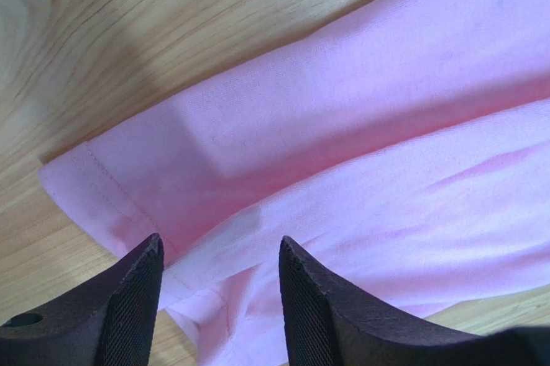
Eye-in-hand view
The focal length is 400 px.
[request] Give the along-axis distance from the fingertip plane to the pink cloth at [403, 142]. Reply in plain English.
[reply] 1.6 inches.
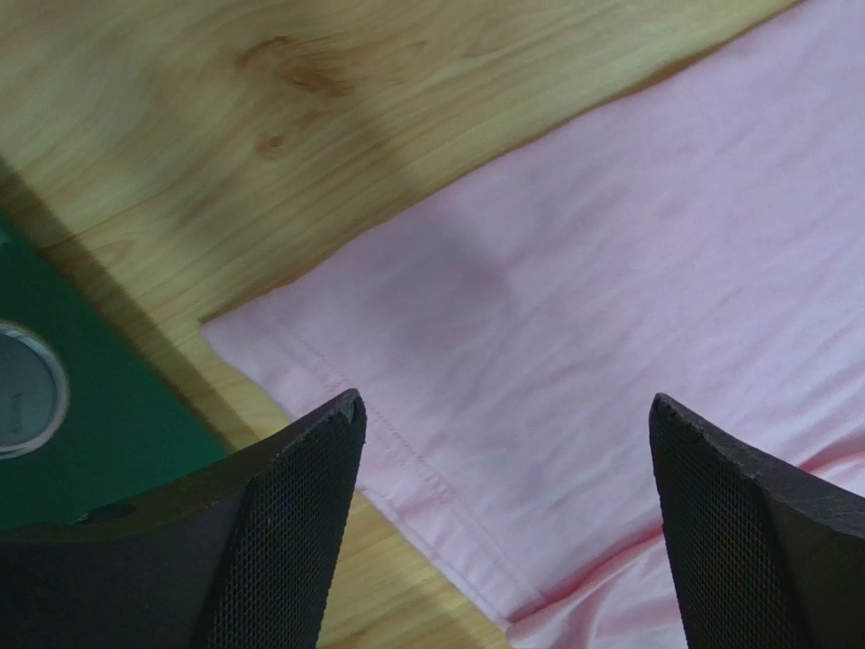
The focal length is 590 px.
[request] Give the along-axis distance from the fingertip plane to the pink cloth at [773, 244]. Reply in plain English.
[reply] 2.9 inches.
